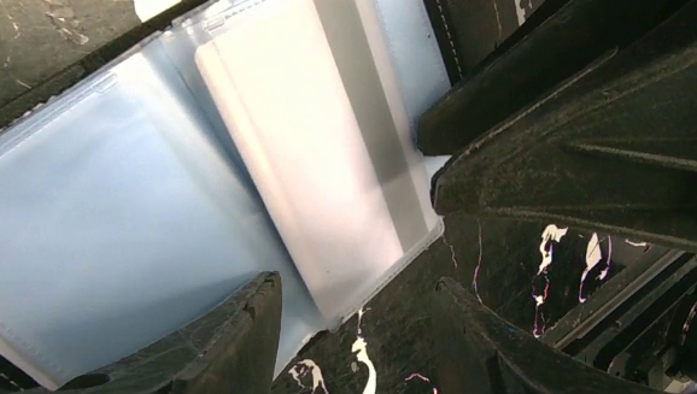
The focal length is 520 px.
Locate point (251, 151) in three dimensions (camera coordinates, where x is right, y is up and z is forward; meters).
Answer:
(-0.025, 0.012, 0.135)

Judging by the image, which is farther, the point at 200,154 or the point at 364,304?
the point at 364,304

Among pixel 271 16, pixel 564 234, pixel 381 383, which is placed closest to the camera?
pixel 271 16

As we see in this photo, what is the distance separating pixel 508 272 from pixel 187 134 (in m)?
0.154

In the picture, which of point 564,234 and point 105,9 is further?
point 564,234

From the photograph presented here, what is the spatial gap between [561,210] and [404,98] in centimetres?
5.7

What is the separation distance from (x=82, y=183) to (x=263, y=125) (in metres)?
0.044

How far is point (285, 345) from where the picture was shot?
0.525ft

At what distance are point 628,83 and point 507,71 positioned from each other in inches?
1.57

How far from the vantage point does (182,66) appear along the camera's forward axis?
0.122 meters

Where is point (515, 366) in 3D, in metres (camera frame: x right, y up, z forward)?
(0.026, -0.027, 0.079)

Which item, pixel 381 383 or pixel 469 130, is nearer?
pixel 469 130

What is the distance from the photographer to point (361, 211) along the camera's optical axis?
15.9 centimetres

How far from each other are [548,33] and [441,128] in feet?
0.128

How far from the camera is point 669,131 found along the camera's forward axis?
124 mm

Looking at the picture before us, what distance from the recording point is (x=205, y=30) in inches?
4.87

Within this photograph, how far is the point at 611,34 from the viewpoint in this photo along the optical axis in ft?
0.462

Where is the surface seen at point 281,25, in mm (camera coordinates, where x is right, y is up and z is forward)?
(-17, 43, 134)

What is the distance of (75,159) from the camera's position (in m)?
0.113

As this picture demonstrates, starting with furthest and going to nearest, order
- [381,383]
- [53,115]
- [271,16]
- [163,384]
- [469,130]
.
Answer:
[381,383] → [469,130] → [271,16] → [53,115] → [163,384]

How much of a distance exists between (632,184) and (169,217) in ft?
0.387

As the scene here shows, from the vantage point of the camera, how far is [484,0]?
185 millimetres

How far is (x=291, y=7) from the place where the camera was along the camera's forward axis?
13.4cm
